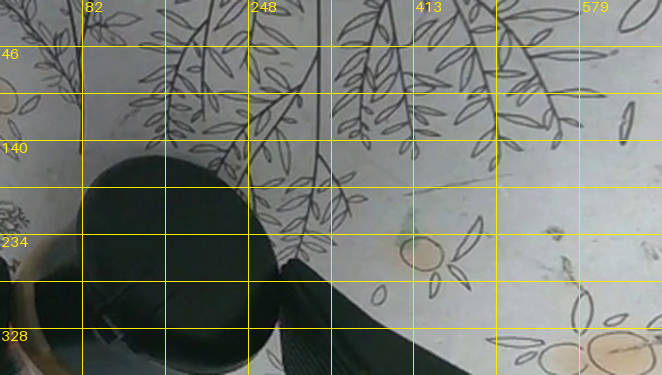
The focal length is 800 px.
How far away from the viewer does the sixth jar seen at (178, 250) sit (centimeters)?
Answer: 13.2 centimeters
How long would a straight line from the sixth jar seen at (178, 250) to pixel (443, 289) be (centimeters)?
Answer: 5.6 centimeters
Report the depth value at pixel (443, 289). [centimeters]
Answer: 16.2 centimeters
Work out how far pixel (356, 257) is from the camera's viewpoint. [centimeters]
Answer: 16.0 centimeters
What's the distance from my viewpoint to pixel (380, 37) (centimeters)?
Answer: 13.0 centimeters
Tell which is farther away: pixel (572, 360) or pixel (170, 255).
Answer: Pixel (572, 360)
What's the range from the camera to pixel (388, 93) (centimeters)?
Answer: 13.6 centimeters
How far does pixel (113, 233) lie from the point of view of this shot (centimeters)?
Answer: 12.6 centimeters
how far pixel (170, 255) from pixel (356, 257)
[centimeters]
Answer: 4.3 centimeters
